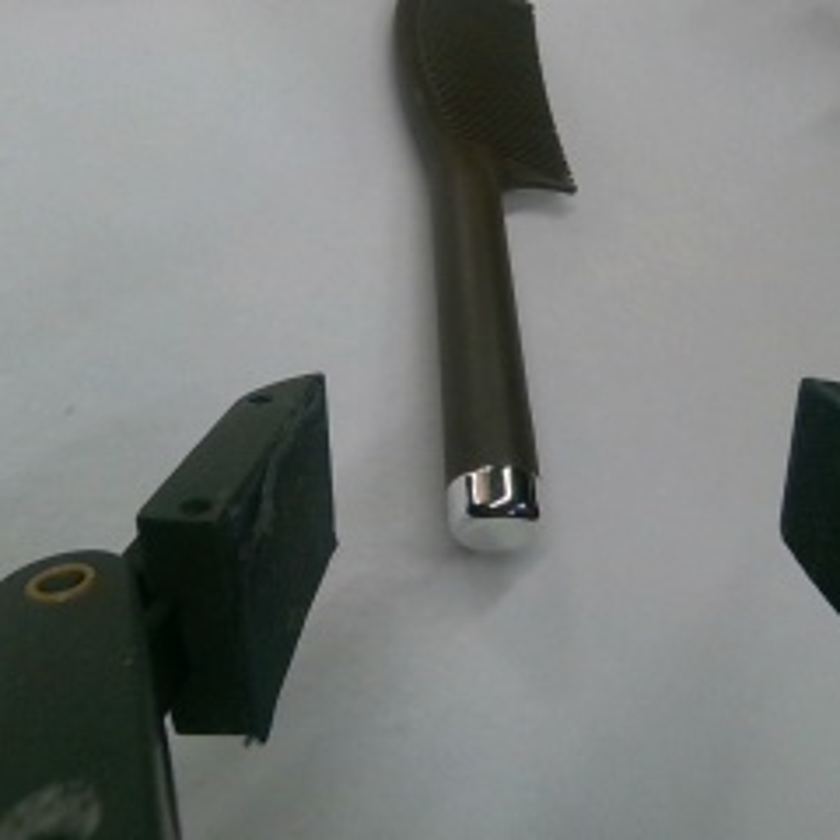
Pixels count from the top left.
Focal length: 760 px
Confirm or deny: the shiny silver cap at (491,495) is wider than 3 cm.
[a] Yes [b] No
[b]
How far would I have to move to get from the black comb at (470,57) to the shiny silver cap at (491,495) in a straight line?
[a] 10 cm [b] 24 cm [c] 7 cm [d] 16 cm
[d]
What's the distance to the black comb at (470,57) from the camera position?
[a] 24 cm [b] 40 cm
[a]
